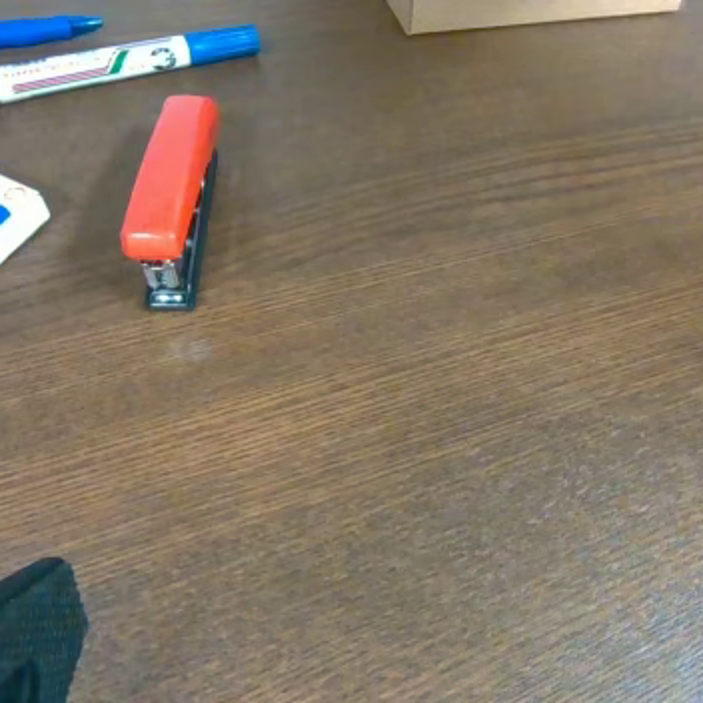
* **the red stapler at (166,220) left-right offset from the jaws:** 8.0 centimetres to the left
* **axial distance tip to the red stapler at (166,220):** 14.8 centimetres
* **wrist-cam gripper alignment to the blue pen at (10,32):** 20.1 centimetres to the left and 7.9 centimetres up
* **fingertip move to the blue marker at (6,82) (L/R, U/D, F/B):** 18.5 centimetres to the left, 5.7 centimetres up and 25.4 centimetres forward
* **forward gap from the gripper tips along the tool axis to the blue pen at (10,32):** 29.7 centimetres
